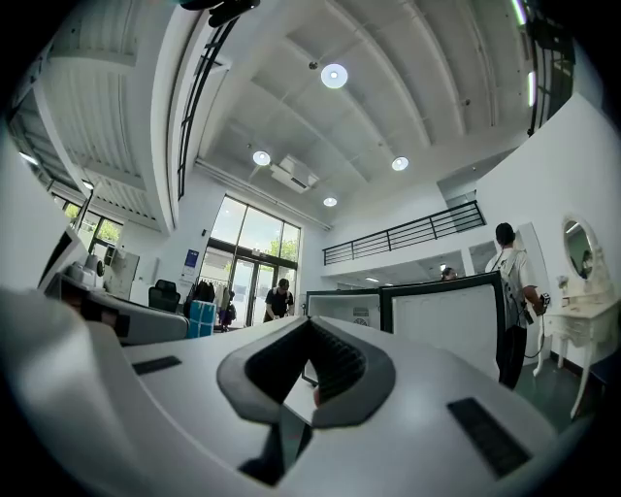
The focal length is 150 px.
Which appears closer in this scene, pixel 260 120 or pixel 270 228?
pixel 260 120

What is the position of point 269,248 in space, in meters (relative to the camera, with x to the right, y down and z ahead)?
(-1.473, 0.087, 4.955)

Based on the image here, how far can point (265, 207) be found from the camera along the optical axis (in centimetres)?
504.6

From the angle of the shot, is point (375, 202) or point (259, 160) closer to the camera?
point (259, 160)

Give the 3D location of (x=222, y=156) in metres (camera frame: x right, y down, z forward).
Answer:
(-2.995, -2.984, 4.044)

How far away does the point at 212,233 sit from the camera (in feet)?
12.498

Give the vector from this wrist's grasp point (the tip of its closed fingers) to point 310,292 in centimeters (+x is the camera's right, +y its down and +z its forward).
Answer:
(-0.2, 19.2, 63.4)

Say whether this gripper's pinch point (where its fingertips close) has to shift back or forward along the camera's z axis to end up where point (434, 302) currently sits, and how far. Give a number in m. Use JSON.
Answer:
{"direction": "forward", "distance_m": 0.232}

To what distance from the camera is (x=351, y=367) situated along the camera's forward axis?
6.1 cm

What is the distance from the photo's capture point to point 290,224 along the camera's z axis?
5.746 meters

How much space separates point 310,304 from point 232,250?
4162 millimetres

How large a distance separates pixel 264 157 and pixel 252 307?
4.425 meters

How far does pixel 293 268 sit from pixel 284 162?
143.37 inches

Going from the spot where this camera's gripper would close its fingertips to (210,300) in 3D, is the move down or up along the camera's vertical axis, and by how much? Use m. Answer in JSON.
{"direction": "down", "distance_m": 1.295}

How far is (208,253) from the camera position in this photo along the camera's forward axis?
3.647 meters

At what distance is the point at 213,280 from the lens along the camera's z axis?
360.5 centimetres

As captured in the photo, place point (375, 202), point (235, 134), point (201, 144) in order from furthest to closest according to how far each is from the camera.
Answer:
1. point (375, 202)
2. point (235, 134)
3. point (201, 144)

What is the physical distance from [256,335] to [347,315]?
792 millimetres

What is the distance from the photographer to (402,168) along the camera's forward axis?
3832mm

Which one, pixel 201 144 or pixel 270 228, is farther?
pixel 270 228

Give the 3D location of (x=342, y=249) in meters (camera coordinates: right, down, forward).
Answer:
(1.190, 0.176, 5.701)

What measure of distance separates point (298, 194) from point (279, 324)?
6099 mm

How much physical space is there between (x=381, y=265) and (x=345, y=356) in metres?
4.959

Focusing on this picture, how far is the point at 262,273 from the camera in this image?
464.1 cm

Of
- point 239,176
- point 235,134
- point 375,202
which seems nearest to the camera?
point 235,134

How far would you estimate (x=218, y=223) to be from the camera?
399.9 centimetres

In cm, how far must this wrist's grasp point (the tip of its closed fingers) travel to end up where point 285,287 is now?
240.8
